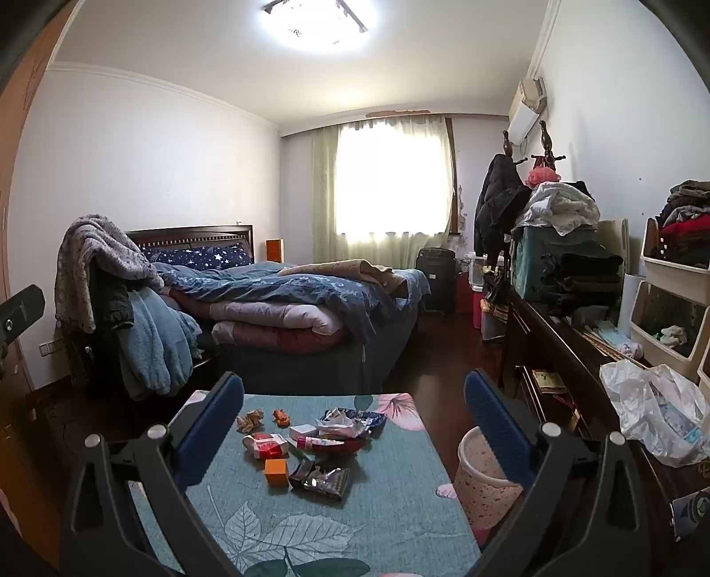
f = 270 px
What is the Euclidean distance between pixel (507, 367) and the small orange box seen at (275, 472), in m? Leave out the unit. (Use 'absent' if it's out of view.) 1.377
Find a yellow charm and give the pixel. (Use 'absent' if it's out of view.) absent
How far does pixel (220, 223) lie from the point of view of this shot, in m? Leave out the unit. 2.750
Give me the range from the camera to the red-and-white packet seen at (265, 445). (Unit: m) Leave out the unit. (Use 'absent' if it's out of view.) 0.429
